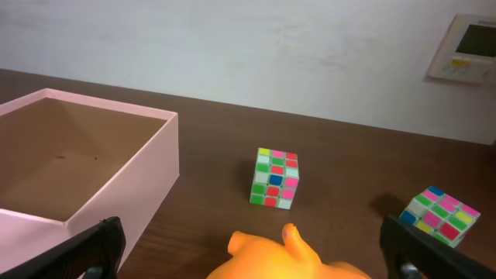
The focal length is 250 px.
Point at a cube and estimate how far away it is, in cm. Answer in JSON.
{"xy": [276, 177], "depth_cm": 31.5}
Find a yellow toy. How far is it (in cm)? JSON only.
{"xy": [264, 260], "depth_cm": 20.4}
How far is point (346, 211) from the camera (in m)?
0.353
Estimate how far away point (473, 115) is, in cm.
57.5
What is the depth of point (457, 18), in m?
0.481
